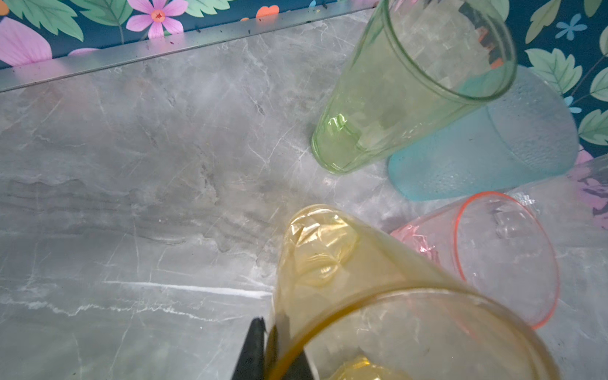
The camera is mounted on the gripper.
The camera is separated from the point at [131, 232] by 0.187 metres.
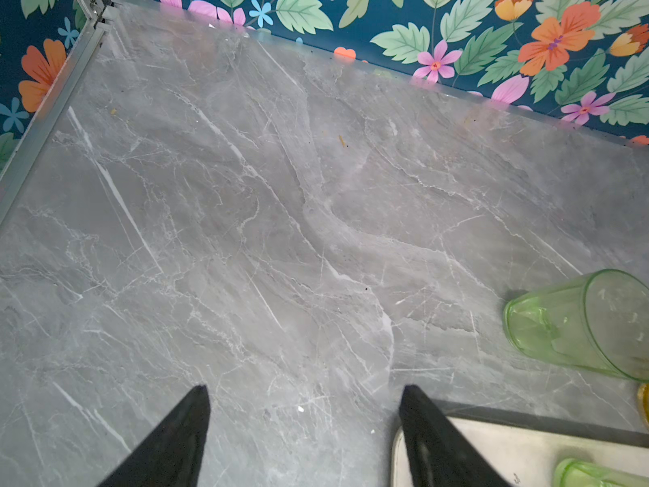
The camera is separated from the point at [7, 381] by 0.206 metres.
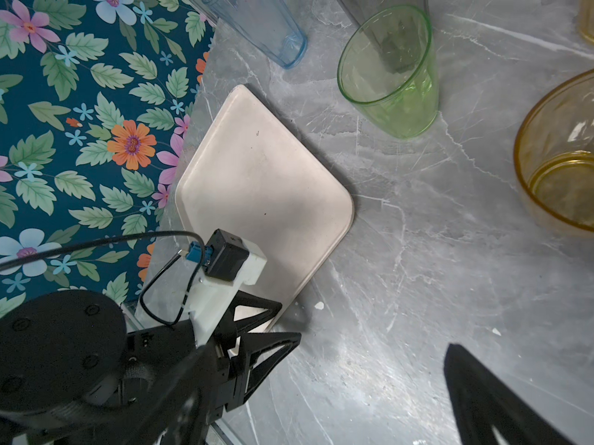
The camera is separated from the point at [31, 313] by 0.157 metres.
